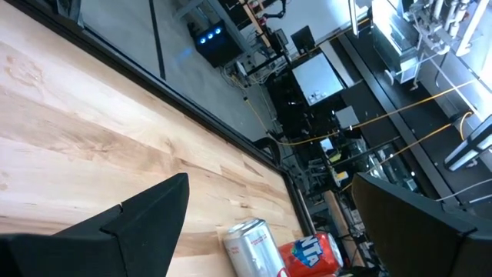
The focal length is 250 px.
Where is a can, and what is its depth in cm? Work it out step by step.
Pixel: (251, 249)
Edges: (232, 263), (275, 245)
Apparent span = sqrt((275 - 232)^2 + (263 - 245)^2) = 47 px
Actual span: about 6.5 cm
Distance = focal length * actual span / apparent span = 250 * 6.5 / 47 = 34.6 cm
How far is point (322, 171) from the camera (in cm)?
344.9
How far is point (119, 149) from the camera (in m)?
0.258
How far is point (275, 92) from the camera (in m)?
3.844
